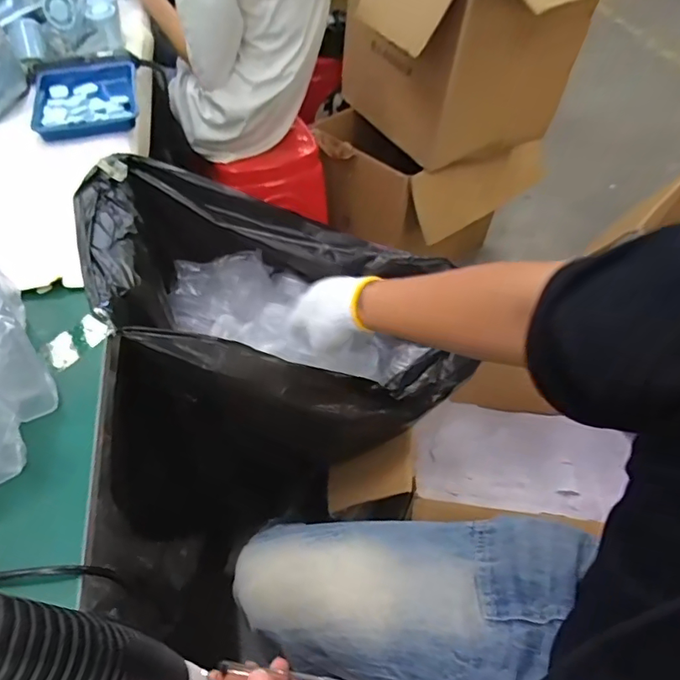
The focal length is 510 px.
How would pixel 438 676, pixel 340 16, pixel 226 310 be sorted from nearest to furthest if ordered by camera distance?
pixel 438 676
pixel 226 310
pixel 340 16

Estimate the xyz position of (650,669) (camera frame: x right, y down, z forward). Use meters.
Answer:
(0.159, 0.173, 0.268)

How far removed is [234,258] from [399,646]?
61.2 centimetres

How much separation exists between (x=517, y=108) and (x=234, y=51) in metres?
0.755

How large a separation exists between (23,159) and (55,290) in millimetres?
366

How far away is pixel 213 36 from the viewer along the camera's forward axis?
1140 mm

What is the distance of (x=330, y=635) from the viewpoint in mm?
493

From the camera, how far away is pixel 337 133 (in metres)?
1.534

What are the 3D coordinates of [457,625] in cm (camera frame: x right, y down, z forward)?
(11.0, 27.0, 46.7)

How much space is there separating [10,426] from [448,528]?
17.30 inches

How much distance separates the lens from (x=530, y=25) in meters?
1.304

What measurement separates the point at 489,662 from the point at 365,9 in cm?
125.6

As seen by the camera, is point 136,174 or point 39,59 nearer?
point 136,174

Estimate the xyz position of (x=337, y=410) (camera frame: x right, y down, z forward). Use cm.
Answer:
(-0.7, 9.8, 69.2)

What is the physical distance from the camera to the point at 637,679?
276 millimetres

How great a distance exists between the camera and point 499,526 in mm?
536

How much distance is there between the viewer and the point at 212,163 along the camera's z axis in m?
1.332

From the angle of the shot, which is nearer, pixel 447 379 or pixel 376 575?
pixel 376 575

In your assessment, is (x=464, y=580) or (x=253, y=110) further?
(x=253, y=110)

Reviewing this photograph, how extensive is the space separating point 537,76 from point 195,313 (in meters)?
1.099

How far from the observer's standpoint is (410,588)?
0.491 meters

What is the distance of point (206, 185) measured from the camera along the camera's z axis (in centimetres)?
79.9

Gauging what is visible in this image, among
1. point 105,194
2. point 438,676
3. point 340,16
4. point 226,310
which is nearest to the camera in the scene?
point 438,676
